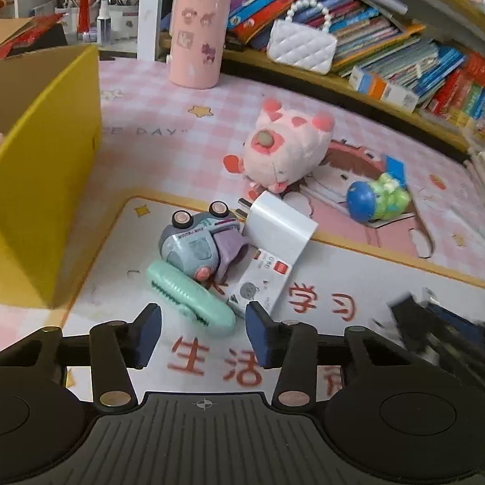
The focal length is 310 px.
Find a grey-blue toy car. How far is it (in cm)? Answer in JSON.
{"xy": [195, 244], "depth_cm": 20.5}
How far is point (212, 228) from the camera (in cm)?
21.4
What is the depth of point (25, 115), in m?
0.141
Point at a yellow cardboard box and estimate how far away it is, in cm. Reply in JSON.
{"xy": [13, 198], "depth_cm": 13.6}
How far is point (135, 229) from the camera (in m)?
0.255
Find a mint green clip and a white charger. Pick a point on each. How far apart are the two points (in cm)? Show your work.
Mint green clip: at (190, 297), depth ~ 19.4 cm
White charger: at (276, 225), depth ~ 22.6 cm
Difference across the image ~ 7.9 cm
Depth difference = 22.6 - 19.4 = 3.2 cm
Total distance = sqrt(difference across the image**2 + depth difference**2) = sqrt(7.9**2 + 3.2**2) = 8.5 cm
